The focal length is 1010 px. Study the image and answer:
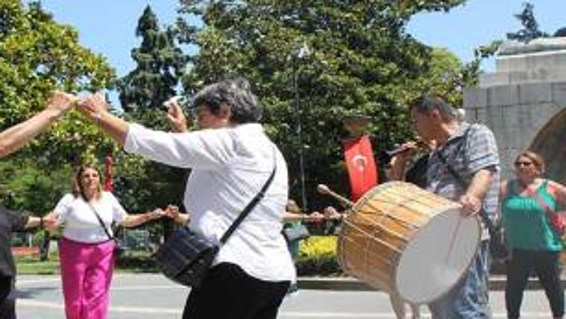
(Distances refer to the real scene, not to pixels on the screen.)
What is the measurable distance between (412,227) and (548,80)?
14915mm

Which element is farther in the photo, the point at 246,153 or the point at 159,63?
the point at 159,63

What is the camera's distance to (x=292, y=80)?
3451cm

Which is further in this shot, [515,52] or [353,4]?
[353,4]

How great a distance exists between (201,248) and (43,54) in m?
15.2

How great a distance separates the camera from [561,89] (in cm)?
1938

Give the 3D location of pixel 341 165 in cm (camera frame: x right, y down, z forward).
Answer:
(204, 19, 3509)

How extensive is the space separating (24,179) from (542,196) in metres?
44.9

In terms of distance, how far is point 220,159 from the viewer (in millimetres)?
4555

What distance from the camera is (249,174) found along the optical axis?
4627mm

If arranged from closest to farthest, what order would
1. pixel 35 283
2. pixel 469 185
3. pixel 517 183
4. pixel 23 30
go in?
1. pixel 469 185
2. pixel 517 183
3. pixel 23 30
4. pixel 35 283

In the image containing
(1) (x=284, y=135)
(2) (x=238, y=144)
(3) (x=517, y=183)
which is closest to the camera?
(2) (x=238, y=144)

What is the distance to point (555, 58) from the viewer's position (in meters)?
19.9

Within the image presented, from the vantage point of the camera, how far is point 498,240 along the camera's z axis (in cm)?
696

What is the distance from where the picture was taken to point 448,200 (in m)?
5.99

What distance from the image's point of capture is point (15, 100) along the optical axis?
1748 centimetres

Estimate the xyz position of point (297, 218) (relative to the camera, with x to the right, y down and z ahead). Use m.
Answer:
(0.11, 0.44, 7.53)

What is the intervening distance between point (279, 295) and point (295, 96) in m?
28.0

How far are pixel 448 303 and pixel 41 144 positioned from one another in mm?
13957

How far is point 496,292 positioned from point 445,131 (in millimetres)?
10356

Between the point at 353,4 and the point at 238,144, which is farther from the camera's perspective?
the point at 353,4

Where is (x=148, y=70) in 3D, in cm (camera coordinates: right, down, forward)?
(-696, -458, 5193)

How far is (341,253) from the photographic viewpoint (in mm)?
6069
